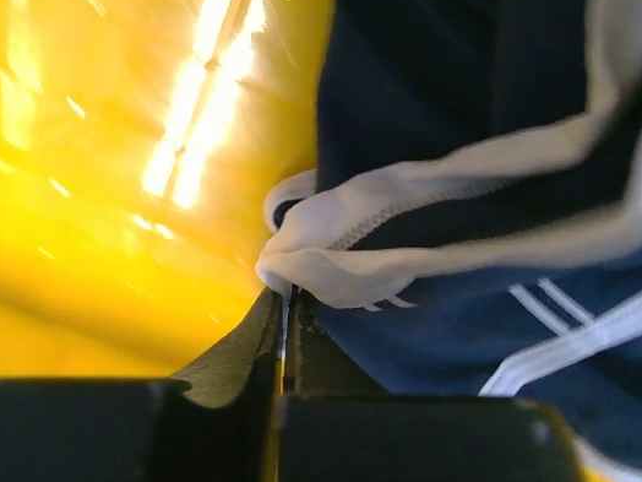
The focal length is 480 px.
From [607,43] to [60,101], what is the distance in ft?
0.414

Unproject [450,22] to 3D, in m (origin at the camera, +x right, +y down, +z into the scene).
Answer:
(0.027, -0.046, 0.101)

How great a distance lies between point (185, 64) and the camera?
0.116 m

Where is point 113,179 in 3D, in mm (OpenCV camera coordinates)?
(-59, -17, 133)

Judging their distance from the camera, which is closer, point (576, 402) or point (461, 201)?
point (461, 201)

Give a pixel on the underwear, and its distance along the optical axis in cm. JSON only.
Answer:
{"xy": [469, 92], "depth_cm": 10.7}

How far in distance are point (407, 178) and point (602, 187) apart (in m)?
0.042

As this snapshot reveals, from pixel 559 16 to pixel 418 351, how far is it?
3.44 inches

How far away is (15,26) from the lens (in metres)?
0.112

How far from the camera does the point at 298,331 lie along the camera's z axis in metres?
0.105

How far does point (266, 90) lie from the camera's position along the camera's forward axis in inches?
4.64

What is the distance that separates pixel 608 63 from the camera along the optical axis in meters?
0.096

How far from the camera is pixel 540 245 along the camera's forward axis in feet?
0.360

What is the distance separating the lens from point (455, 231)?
11.7 cm

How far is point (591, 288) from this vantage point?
0.396 feet

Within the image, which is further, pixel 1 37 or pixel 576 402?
pixel 576 402

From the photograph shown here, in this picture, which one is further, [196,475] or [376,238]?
[376,238]

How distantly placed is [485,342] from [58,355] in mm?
132
